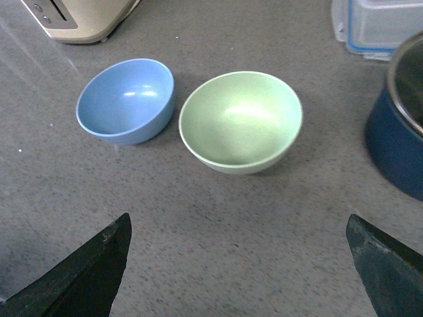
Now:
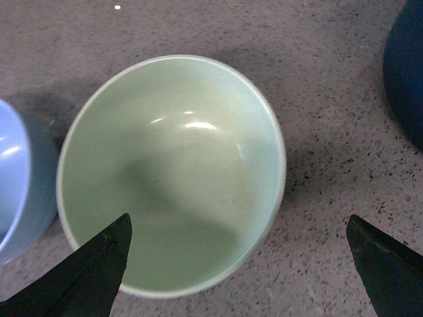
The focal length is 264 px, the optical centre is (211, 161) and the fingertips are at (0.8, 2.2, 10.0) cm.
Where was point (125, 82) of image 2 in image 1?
[230, 78]
